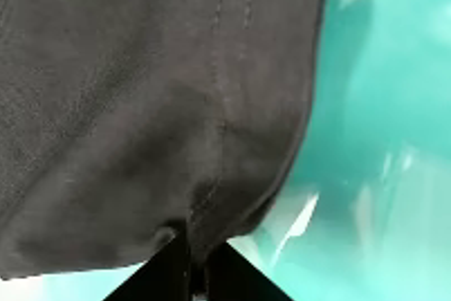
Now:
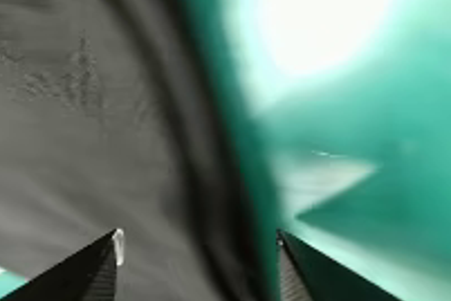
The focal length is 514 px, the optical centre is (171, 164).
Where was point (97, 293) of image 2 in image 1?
on the gripper
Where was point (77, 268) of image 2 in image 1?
on the gripper
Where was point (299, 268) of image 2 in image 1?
on the gripper
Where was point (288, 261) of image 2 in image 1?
on the gripper
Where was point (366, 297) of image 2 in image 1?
on the gripper
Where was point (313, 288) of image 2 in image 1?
on the gripper
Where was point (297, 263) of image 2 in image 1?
on the gripper
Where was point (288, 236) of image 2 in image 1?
on the gripper
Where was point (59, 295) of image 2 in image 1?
on the gripper
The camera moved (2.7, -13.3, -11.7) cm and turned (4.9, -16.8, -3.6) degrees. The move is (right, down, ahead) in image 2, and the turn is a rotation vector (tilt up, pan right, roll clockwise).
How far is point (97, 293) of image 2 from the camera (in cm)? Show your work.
Match in image 1: it moves with the camera, so can't triangulate
Depth ≈ 14.1 cm
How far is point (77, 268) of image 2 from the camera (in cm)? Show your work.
Match in image 1: it moves with the camera, so can't triangulate
Depth ≈ 13.6 cm
